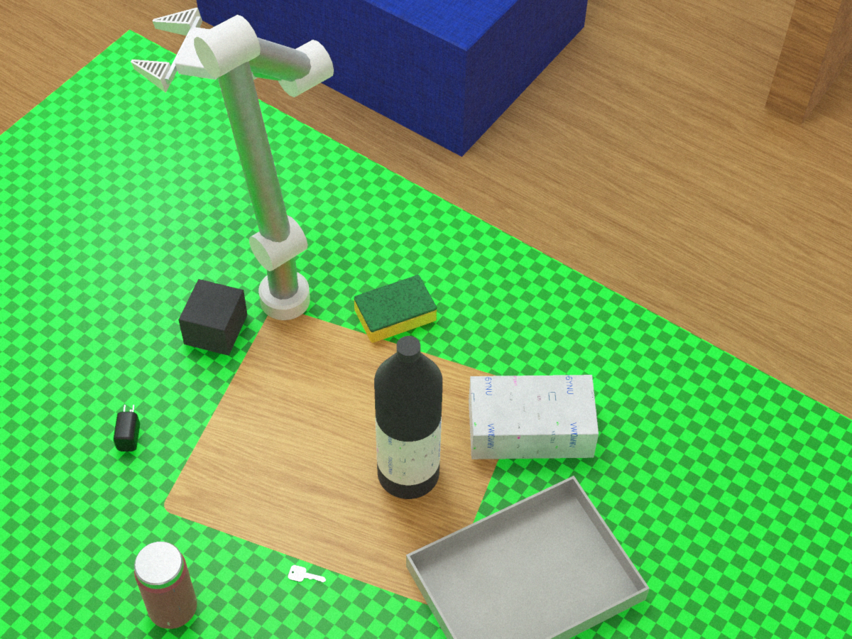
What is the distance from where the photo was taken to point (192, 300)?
205.7 centimetres

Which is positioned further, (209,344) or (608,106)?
(608,106)

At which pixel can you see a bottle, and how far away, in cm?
(408,421), 177.3 cm

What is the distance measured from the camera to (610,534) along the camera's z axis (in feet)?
6.146

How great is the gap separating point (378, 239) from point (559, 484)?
1.743 ft

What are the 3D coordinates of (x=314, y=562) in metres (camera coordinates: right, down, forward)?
(-0.151, 0.329, 1.881)

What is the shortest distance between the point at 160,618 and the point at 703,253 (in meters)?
1.946

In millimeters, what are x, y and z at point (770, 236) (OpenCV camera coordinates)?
(842, -202, 3396)

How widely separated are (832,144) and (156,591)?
2.440 m

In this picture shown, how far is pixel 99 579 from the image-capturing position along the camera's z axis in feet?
6.116

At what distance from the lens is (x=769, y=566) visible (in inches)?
74.24

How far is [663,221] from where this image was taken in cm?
342.2

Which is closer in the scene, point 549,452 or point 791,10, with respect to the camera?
point 549,452

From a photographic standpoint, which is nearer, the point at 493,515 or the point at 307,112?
the point at 493,515

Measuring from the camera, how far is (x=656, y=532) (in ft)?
6.278

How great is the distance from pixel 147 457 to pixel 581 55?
2168mm

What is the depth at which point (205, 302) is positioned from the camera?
2056mm

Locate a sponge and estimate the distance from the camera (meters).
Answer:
(395,308), 2.091 meters

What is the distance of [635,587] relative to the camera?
1861mm
